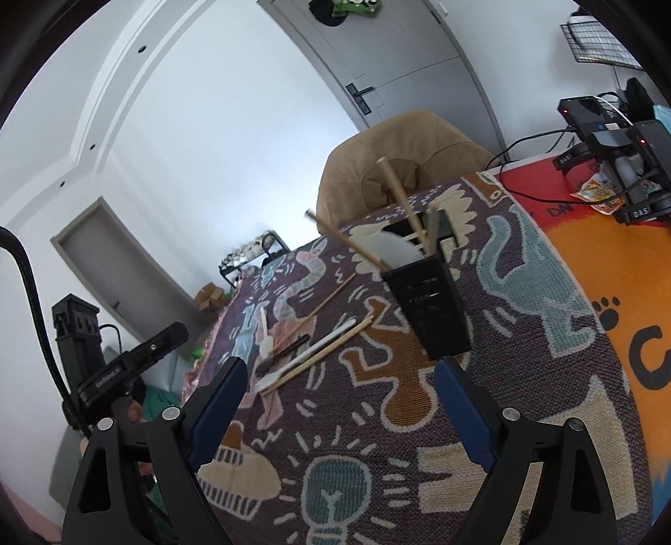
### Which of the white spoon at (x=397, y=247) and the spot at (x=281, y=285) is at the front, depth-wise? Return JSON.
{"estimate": "white spoon at (x=397, y=247)"}

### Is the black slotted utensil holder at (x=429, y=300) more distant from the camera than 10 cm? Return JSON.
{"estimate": true}

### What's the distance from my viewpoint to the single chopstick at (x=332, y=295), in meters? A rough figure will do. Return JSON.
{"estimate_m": 0.43}

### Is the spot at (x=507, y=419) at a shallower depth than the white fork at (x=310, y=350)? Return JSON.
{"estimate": true}

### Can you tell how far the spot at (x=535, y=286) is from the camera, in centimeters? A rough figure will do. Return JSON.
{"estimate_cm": 22}

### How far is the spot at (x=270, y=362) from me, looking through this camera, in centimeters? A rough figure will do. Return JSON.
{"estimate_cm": 38}

